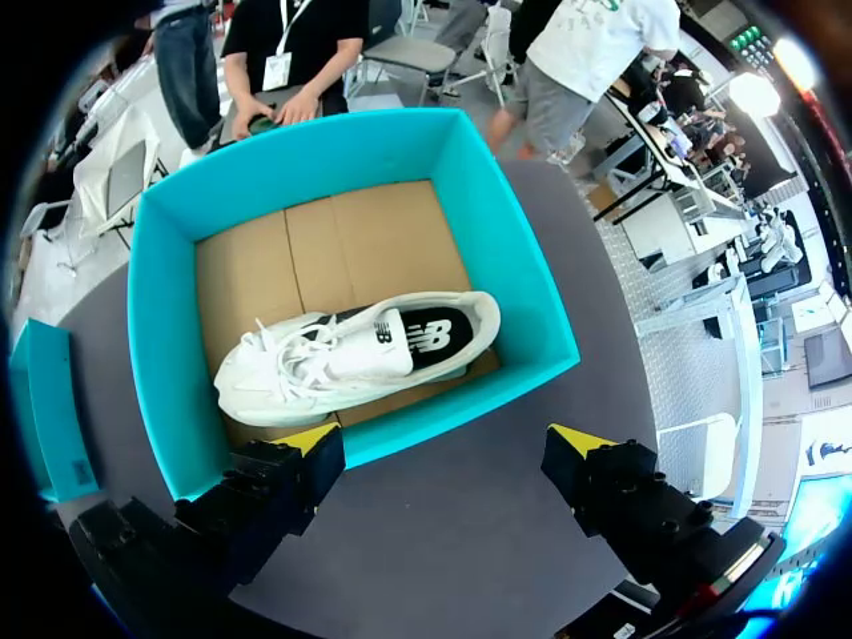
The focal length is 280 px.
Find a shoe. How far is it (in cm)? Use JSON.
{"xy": [314, 365], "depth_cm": 20.7}
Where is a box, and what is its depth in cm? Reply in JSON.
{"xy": [282, 169], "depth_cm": 23.4}
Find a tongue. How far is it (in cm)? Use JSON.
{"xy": [374, 352], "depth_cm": 21.1}
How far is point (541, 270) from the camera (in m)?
0.236
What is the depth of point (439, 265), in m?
0.354
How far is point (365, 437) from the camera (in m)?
0.212
